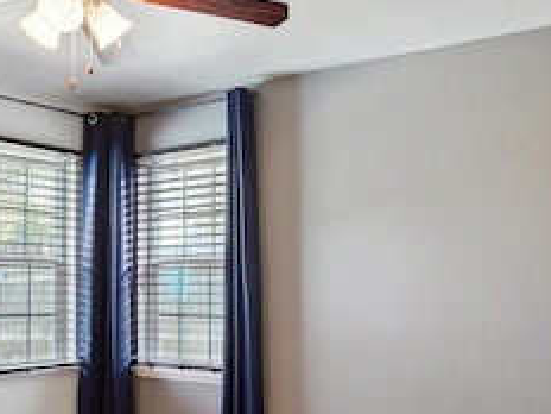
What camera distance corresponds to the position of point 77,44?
373cm

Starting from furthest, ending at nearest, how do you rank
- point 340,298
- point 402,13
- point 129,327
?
point 129,327 → point 340,298 → point 402,13

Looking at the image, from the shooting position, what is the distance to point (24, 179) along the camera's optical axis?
14.7 ft

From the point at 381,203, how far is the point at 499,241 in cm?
66

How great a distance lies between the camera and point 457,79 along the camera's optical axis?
3639 millimetres

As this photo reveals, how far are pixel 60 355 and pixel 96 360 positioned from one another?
23 centimetres

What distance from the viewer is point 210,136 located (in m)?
4.56

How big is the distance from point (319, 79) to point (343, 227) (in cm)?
83

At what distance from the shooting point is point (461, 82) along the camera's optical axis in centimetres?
362

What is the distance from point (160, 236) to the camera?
4.72 m

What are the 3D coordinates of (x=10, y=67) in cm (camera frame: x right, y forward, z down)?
(-145, 408, -74)

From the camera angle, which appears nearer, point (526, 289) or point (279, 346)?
point (526, 289)

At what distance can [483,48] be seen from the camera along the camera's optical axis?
11.7 feet

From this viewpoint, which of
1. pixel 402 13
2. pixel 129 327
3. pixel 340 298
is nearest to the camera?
pixel 402 13

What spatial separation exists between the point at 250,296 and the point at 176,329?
0.79 m

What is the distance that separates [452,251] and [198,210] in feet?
5.57

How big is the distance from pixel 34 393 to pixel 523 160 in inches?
123

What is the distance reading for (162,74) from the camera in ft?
13.8

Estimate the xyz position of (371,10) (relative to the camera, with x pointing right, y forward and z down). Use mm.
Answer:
(410, 3227, -819)

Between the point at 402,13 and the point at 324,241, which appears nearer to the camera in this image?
the point at 402,13

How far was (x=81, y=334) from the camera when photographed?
465cm

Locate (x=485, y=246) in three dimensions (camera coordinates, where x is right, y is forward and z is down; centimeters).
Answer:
(100, 346, 20)
